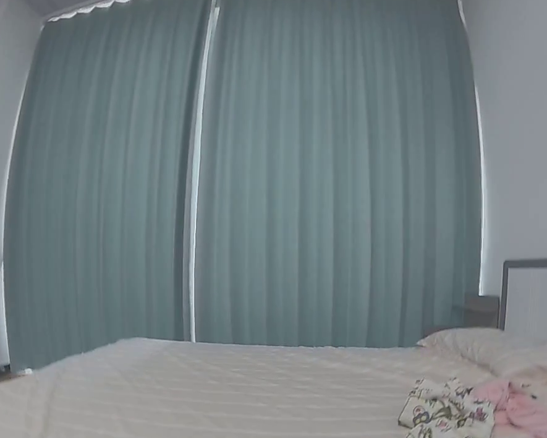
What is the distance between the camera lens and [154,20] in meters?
2.238

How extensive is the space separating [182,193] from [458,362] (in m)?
1.747

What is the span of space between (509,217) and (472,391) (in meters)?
1.234

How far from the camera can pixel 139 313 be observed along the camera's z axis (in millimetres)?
1923

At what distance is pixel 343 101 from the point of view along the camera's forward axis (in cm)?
199.6

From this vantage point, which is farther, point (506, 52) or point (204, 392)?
point (506, 52)

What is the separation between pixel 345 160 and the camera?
1931 mm

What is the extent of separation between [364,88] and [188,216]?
135.0cm

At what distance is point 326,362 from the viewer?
1.162 m

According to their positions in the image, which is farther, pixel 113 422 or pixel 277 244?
pixel 277 244

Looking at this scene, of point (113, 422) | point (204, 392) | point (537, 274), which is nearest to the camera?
point (113, 422)

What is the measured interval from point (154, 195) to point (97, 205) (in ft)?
1.392

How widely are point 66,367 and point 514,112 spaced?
240.9 centimetres

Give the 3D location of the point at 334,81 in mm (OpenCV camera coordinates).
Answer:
(372, -888, 2026)

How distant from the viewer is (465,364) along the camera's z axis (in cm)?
97.6

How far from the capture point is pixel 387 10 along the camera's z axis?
2.079 metres

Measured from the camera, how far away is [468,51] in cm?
196.3

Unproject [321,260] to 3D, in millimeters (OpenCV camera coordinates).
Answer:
(277, 239, 1851)

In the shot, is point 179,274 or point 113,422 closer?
point 113,422

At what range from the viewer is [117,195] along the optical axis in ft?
6.724

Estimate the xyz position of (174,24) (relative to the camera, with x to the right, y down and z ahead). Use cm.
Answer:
(-72.2, -142.4, 220.9)

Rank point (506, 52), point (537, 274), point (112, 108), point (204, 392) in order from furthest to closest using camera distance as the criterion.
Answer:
point (112, 108)
point (506, 52)
point (537, 274)
point (204, 392)

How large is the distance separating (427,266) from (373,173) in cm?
65.2
